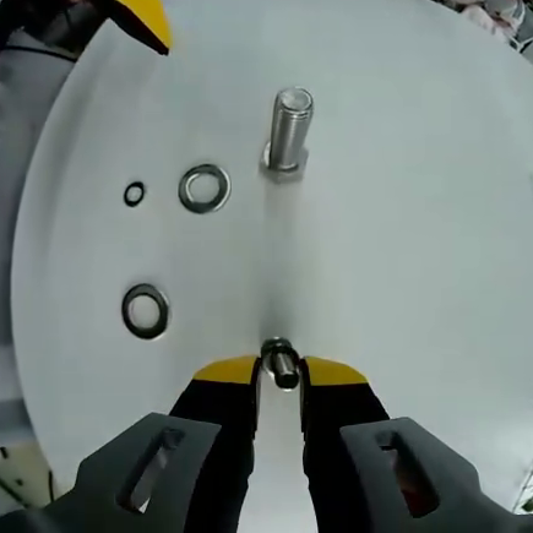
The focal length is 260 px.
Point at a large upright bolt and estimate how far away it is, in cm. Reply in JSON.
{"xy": [288, 129], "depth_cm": 11.9}
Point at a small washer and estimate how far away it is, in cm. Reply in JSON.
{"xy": [134, 194], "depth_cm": 16.3}
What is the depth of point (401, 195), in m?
0.171
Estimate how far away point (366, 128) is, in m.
0.181
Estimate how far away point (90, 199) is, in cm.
16.2
